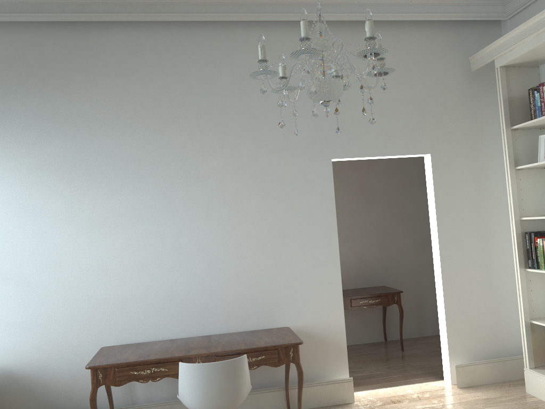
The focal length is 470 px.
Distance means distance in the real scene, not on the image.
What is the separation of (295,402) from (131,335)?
1396mm

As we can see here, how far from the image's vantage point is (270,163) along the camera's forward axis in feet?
12.9

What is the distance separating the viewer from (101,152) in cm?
372

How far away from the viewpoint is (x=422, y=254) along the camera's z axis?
19.1 feet

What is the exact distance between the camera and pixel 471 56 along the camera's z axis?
408 cm

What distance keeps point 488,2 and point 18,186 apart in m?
4.23

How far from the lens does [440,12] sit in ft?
13.6

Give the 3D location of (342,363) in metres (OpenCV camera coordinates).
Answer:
(0.58, 1.32, 3.92)

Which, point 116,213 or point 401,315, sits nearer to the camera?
point 116,213

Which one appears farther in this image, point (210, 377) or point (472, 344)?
point (472, 344)

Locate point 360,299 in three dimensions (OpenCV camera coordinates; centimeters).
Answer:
(95, 102, 509)

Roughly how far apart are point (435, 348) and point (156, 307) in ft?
10.5

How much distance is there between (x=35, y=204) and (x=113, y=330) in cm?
114

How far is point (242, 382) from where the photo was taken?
283cm

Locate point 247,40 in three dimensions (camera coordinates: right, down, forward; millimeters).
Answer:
(-212, -1377, 3957)

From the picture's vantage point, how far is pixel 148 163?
377 cm

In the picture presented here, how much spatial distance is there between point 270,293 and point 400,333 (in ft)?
6.70

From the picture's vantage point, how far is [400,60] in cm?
417

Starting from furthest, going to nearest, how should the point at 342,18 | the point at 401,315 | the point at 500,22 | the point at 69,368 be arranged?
the point at 401,315
the point at 500,22
the point at 342,18
the point at 69,368

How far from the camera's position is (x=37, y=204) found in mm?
3623

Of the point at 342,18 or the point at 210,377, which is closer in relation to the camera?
the point at 210,377

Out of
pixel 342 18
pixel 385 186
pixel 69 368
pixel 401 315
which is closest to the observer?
pixel 69 368

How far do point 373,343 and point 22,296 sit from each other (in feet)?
12.6
